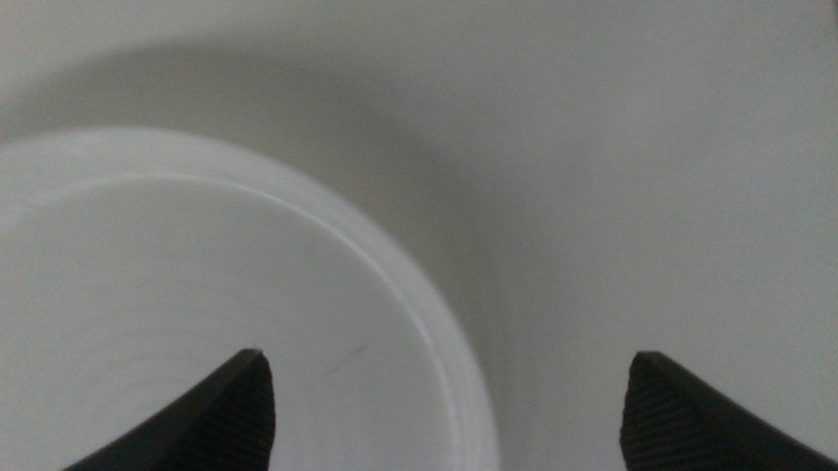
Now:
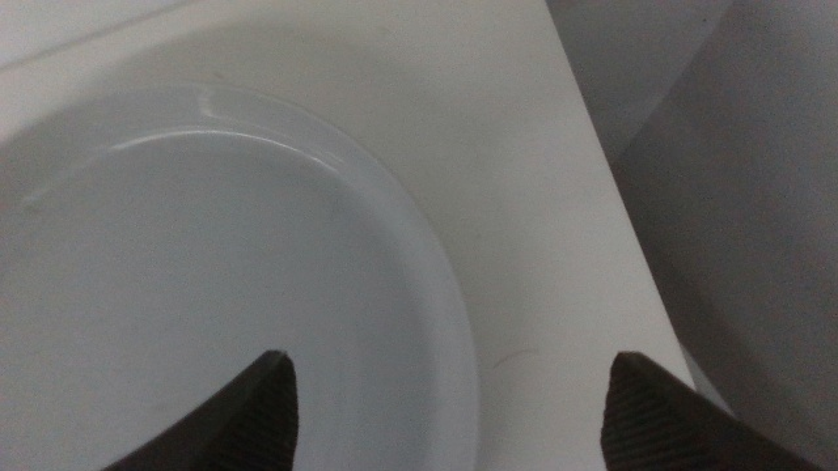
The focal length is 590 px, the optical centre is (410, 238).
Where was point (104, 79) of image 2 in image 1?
out of view
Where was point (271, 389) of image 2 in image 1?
on the gripper
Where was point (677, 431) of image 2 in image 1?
on the gripper
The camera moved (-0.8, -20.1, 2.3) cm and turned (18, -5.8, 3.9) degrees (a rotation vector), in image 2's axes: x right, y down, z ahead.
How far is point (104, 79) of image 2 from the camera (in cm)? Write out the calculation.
In image 1: out of view, so can't triangulate
Depth ~ 21.0 cm
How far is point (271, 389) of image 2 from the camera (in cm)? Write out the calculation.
In image 1: it moves with the camera, so can't triangulate
Depth ~ 10.3 cm
